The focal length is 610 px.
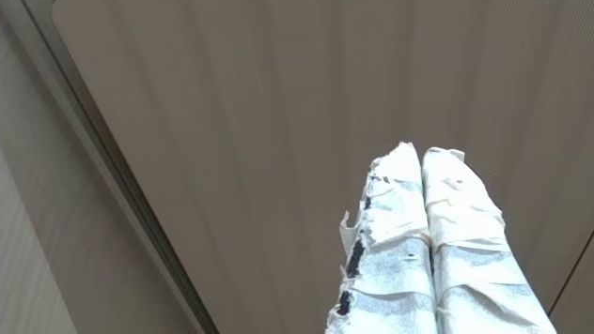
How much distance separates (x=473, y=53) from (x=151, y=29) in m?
0.209

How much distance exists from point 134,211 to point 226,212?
0.355 feet

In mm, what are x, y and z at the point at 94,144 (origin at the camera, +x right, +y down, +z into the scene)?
(-171, -18, 552)

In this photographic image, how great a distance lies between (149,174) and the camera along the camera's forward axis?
0.543 m

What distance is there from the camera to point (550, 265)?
611 millimetres

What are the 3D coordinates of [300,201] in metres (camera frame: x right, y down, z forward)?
(0.004, 0.031, 0.555)

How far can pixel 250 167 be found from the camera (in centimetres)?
52.3

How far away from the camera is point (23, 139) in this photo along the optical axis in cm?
47.0

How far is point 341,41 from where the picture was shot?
0.406 metres

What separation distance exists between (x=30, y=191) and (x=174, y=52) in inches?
6.21

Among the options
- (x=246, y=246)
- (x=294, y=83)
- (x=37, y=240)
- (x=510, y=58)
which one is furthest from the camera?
(x=246, y=246)

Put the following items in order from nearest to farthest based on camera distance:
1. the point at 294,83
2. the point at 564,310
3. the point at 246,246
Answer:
the point at 294,83
the point at 246,246
the point at 564,310

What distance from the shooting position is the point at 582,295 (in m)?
0.661

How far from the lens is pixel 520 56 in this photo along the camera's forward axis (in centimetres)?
40.0

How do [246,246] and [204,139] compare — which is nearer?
[204,139]

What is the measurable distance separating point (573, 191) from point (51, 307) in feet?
1.447

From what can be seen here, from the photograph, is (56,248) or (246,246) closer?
(56,248)

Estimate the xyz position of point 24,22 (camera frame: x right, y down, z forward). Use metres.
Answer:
(-0.187, -0.099, 0.458)

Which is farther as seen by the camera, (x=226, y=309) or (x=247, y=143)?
(x=226, y=309)

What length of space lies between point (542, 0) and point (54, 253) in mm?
407

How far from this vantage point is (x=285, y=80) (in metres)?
0.439

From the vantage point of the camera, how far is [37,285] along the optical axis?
48.3 centimetres

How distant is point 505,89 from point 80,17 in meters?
0.285
